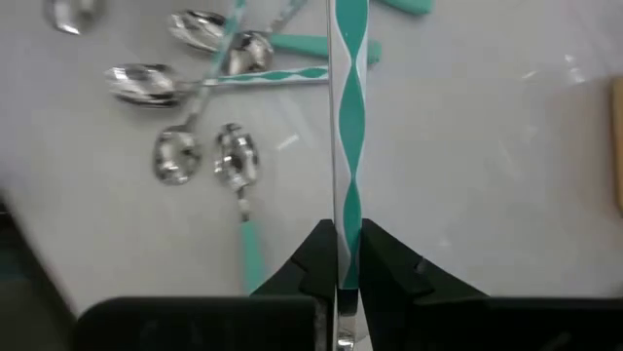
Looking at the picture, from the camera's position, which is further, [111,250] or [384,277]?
[111,250]

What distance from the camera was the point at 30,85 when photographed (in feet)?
0.861

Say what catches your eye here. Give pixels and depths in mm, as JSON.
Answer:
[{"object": "striped spoon", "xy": [349, 117], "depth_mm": 83}]

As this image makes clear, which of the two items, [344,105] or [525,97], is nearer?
[344,105]

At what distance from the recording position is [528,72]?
1.137ft

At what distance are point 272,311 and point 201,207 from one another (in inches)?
10.25

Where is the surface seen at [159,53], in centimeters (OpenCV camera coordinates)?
(-14.0, -11.1, 28.3)

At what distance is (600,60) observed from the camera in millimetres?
364

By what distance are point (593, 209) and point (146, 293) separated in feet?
1.508

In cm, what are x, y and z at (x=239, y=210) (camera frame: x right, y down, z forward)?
(-6.6, 3.1, 28.2)

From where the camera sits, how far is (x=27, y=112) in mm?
260

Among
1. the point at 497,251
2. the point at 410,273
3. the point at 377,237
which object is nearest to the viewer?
the point at 410,273

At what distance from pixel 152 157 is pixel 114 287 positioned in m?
0.112

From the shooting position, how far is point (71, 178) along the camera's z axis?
10.28 inches

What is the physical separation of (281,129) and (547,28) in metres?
0.327

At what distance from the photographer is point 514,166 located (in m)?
0.333

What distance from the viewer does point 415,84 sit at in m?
0.322

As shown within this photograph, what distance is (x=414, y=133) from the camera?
1.041 ft
